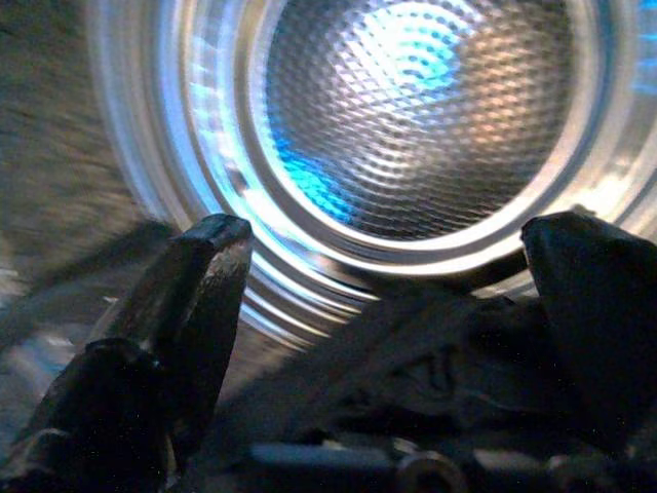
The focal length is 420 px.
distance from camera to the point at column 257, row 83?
Roughly 44.8 cm.
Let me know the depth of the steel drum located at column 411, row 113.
Roughly 41.7 cm.
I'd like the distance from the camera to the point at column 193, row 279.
Roughly 6.7 cm.
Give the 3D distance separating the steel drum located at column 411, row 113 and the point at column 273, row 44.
Roughly 16.0 cm.
